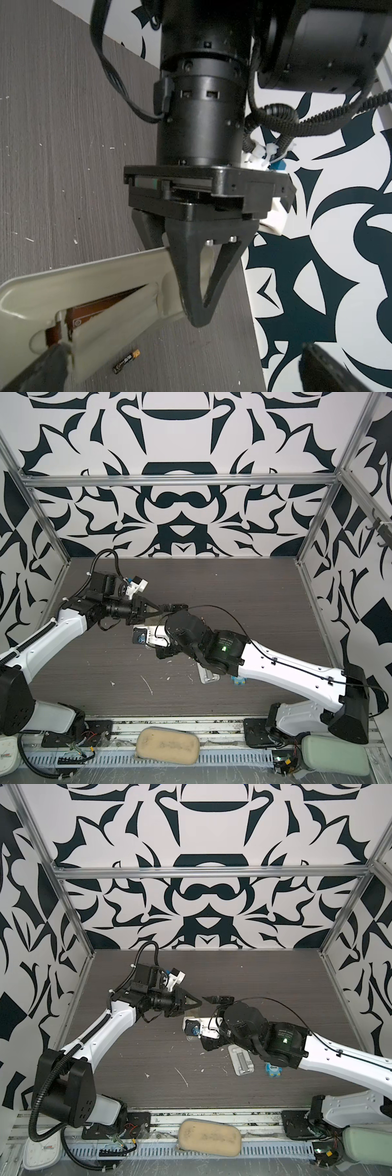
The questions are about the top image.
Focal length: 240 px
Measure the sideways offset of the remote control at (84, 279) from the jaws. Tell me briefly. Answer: Roughly 0.049 meters left.
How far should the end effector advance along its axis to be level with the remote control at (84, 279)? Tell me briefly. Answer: The remote control at (84, 279) is 0.035 meters ahead.
